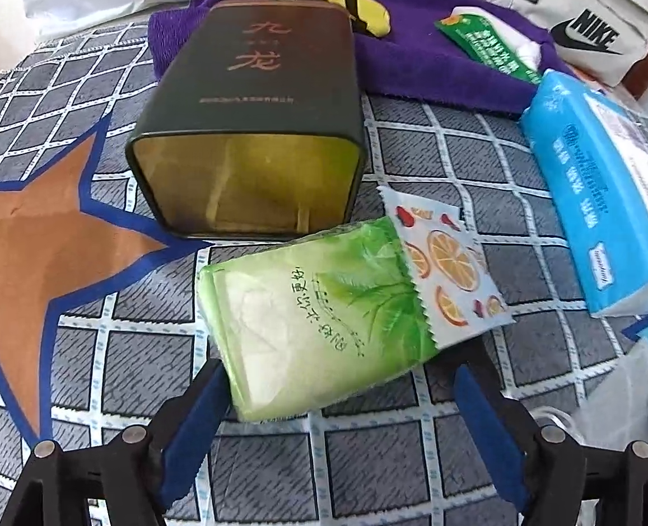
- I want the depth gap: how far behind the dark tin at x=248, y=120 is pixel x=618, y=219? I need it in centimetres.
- Approximately 3.2 centimeters
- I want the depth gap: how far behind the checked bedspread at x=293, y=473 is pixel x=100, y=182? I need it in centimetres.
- Approximately 4.6 centimeters
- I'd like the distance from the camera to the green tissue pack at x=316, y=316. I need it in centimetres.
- Approximately 10.8 centimeters
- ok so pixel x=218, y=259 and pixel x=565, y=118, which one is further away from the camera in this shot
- Pixel x=565, y=118
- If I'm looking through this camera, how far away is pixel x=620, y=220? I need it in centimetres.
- Approximately 12.5 centimeters
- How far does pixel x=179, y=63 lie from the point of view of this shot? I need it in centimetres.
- Approximately 11.1 centimeters
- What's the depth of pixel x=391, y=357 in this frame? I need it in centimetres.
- Approximately 10.7 centimeters
